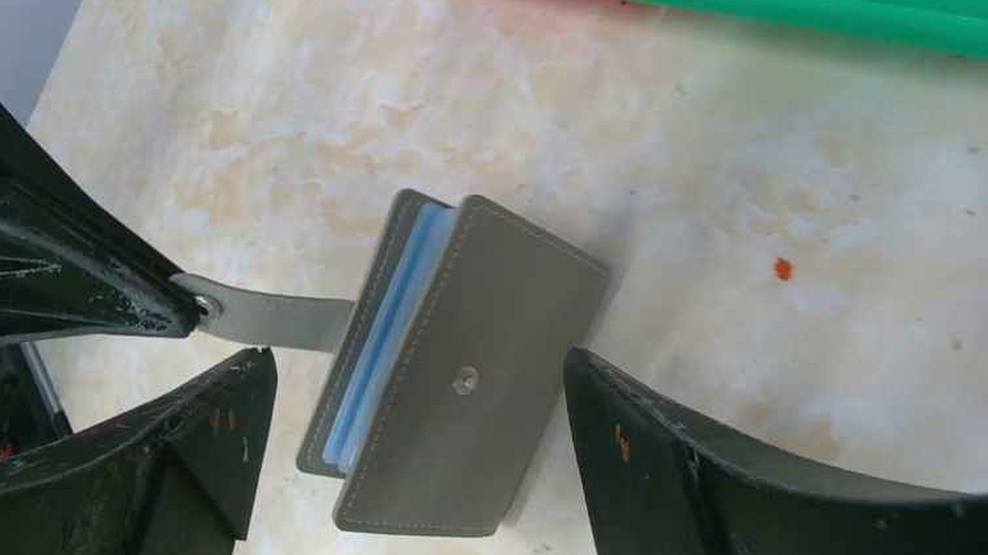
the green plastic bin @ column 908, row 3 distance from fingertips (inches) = 6
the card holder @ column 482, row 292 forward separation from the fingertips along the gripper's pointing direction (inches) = 1
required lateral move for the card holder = right
